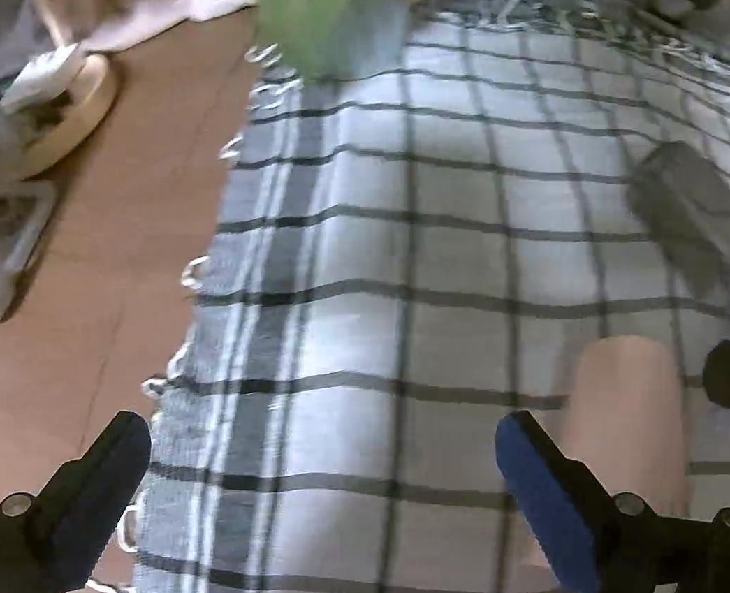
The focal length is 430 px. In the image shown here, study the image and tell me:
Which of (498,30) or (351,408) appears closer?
(351,408)

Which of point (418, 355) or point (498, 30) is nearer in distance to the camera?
point (418, 355)

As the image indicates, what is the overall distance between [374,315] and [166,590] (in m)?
0.196

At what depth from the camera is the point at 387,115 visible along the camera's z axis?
1.015ft

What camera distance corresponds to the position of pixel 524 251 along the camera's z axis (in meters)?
0.253

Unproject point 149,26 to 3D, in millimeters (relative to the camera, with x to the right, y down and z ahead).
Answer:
(-261, -341, 410)

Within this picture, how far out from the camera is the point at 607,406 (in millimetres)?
174

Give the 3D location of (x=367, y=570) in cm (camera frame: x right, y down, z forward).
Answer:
(0.4, 13.4, 18.0)

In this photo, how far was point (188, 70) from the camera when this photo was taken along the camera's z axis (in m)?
0.372

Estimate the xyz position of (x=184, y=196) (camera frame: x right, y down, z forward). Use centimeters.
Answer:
(-13.3, -7.4, 29.2)

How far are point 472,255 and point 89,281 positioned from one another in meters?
0.264

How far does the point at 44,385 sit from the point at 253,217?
0.190 metres

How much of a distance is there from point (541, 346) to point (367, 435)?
108 millimetres

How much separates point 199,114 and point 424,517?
1.152ft

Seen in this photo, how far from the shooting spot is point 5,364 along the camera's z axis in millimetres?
238

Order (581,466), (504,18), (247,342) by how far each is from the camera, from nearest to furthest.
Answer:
(581,466), (247,342), (504,18)

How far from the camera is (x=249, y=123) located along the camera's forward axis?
31.8 cm

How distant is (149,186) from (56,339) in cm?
14.0

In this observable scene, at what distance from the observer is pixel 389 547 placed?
0.185m

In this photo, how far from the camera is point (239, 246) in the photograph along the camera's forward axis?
0.264 m

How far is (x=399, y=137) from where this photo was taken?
0.298m

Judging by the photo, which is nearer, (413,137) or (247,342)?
(247,342)

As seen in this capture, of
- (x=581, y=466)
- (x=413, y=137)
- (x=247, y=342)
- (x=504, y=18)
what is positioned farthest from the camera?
(x=504, y=18)
